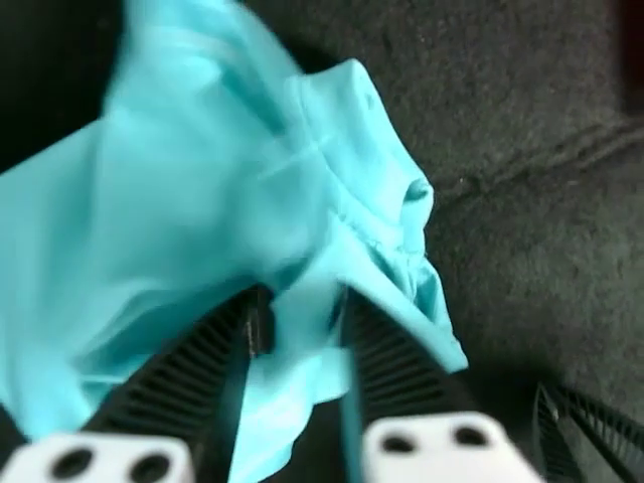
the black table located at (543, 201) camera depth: 163 millimetres
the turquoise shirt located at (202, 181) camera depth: 132 millimetres
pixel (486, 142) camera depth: 159 millimetres
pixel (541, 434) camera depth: 182 millimetres
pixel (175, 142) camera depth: 131 millimetres
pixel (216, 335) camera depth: 105 millimetres
